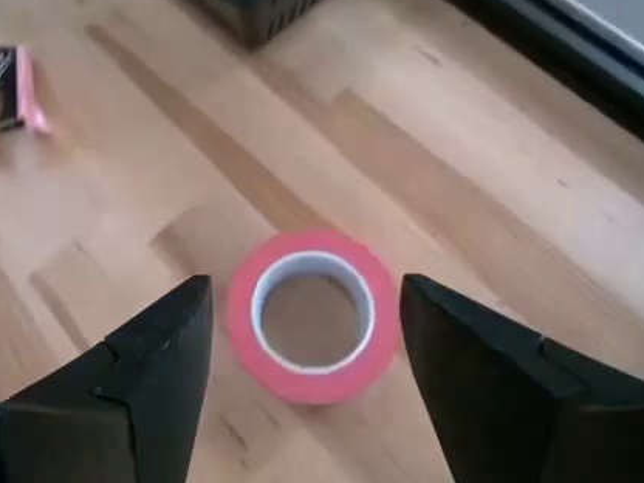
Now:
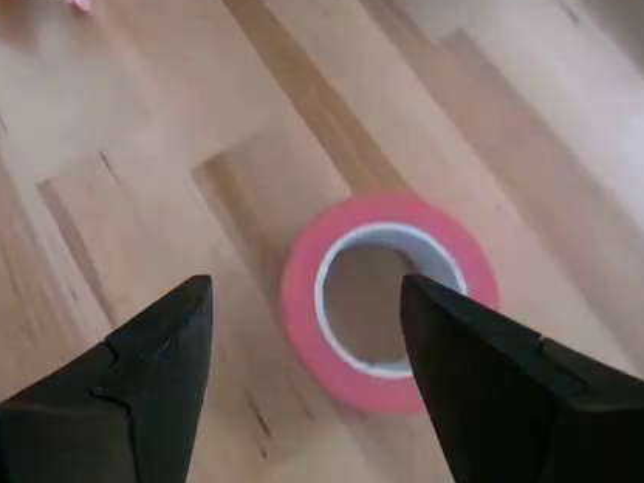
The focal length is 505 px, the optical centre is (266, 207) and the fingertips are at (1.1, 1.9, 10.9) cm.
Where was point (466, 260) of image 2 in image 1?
[371, 269]
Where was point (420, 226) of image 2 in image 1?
[333, 251]
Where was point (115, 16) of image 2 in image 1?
[72, 132]
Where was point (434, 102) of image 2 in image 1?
[334, 149]
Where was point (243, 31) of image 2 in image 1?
[174, 124]
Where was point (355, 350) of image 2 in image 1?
[296, 359]
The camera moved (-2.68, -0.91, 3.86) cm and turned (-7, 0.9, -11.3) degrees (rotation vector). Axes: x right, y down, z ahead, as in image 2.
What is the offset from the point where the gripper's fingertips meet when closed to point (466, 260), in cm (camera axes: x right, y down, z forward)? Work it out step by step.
Match in image 1: (371, 269)
Lens distortion: small
Without the rotation = (371, 269) rotated by (7, -0.9, 11.3) degrees = (354, 226)
Shift in x = 354 - 466 = -112 px
Pixels from centre = 354 - 266 = 88 px
Depth = (focal length · move right - pixels from centre · move ahead) / shift = (505 · (-2.68) - 88 · 3.86) / (-112) = (-1353.4 - 339.68) / (-112) = -1693.08 / (-112) = 15.1 cm
Right of the camera = (x - centre x) · depth / focal length = (466 - 266) · 15.1 / 505 = 6.0 cm
Down from the camera = (y - centre y) · depth / focal length = (260 - 207) · 15.1 / 505 = 1.6 cm
Offset = (right, down, depth) - fingertips = (6.0, 1.6, 15.1) - (1.1, 1.9, 10.9) = (4.9, -0.3, 4.2) cm
Would closing now pinch that exact spot? no
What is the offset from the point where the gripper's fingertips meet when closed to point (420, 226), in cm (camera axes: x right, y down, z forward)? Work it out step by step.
Match in image 1: (333, 251)
Lens distortion: small
Without the rotation = (333, 251) rotated by (7, -0.9, 11.3) degrees = (321, 201)
Shift in x = 321 - 420 = -99 px
Pixels from centre = 321 - 266 = 55 px
Depth = (focal length · move right - pixels from centre · move ahead) / shift = (505 · (-2.68) - 55 · 3.86) / (-99) = (-1353.4 - 212.3) / (-99) = -1565.7 / (-99) = 15.8 cm
Right of the camera = (x - centre x) · depth / focal length = (420 - 266) · 15.8 / 505 = 4.8 cm
Down from the camera = (y - centre y) · depth / focal length = (226 - 207) · 15.8 / 505 = 0.6 cm
Offset = (right, down, depth) - fingertips = (4.8, 0.6, 15.8) - (1.1, 1.9, 10.9) = (3.7, -1.3, 4.9) cm
Would closing now pinch that exact spot? no
